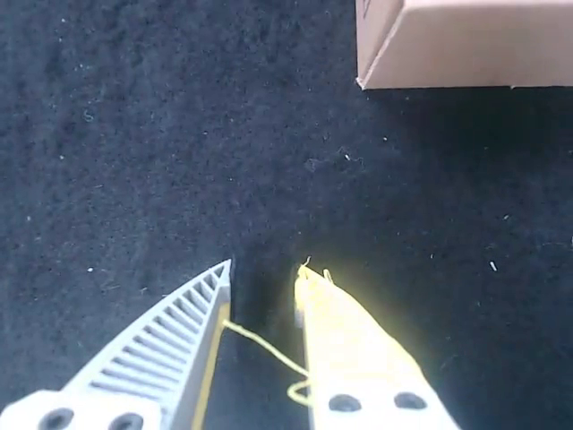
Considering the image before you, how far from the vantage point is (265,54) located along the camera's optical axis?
0.142 metres

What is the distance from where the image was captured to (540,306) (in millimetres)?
132

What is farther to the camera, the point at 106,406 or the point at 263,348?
the point at 263,348

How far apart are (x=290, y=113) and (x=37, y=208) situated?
0.093 m

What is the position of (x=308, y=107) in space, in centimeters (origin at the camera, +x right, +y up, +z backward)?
(1.1, 3.5, -14.0)

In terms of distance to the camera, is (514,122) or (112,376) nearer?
(112,376)

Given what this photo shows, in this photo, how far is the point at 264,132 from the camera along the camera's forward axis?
140mm

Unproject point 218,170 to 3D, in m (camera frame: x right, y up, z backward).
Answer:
(-0.019, 0.013, -0.139)

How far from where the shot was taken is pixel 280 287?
13.5 centimetres

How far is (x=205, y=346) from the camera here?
92mm

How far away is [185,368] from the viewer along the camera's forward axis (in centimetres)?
8.1

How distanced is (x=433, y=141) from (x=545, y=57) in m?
0.038

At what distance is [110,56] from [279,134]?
6.6 cm

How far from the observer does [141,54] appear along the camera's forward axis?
0.144 m

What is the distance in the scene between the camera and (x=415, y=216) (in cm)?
13.5

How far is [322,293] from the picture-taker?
0.112m

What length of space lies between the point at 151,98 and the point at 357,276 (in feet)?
0.307

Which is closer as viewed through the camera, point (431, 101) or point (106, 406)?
point (106, 406)

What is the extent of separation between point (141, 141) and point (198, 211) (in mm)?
31

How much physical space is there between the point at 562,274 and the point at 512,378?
0.037 metres

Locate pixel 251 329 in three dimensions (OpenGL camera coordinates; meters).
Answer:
(-0.008, -0.040, -0.135)
